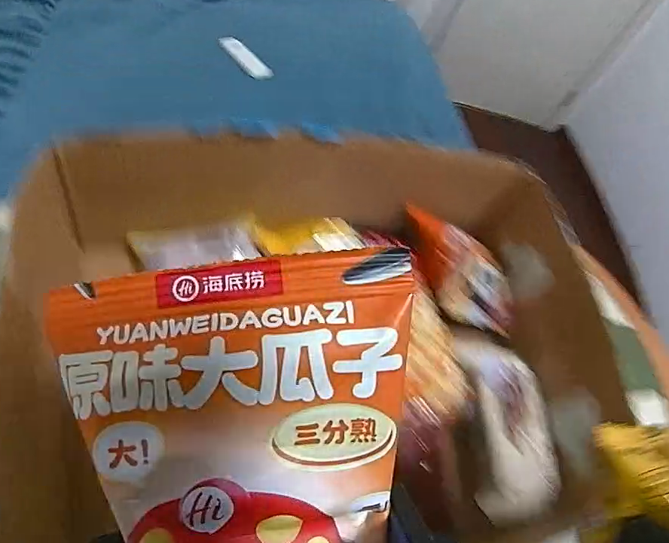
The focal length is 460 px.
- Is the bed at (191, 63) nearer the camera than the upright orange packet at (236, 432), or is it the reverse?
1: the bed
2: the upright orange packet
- 2
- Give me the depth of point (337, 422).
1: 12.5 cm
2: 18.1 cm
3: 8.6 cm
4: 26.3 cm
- 3
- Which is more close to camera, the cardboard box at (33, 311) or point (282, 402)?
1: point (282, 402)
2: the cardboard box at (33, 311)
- 1
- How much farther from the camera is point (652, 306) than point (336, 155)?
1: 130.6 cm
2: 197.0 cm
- 1
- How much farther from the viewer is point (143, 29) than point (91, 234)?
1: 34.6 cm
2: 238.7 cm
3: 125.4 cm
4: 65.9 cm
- 4
